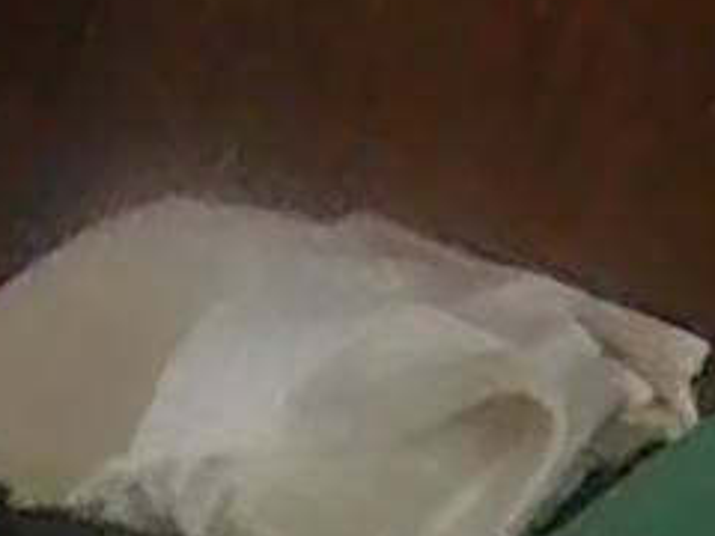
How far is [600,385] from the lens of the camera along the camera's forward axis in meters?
0.74

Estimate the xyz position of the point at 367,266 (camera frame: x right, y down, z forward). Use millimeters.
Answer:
(4, -1, 760)

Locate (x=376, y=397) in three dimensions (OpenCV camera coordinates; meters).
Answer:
(0.006, 0.041, 0.651)

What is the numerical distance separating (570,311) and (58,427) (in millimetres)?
186

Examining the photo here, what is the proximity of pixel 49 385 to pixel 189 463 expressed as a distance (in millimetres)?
75

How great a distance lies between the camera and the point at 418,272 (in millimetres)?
754

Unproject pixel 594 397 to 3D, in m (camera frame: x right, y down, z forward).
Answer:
(0.086, 0.047, 0.744)

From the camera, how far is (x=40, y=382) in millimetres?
703

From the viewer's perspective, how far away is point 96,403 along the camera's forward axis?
0.70 m

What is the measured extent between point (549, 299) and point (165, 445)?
0.16 meters

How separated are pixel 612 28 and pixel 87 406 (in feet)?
0.73

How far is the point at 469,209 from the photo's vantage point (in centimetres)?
85.9

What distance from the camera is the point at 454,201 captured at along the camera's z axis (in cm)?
85.9

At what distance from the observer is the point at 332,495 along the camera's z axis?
636 millimetres

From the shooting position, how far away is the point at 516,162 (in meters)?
0.82

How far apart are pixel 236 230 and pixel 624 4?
17.0 centimetres

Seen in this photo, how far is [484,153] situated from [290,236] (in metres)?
0.10

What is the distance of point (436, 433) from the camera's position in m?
0.63
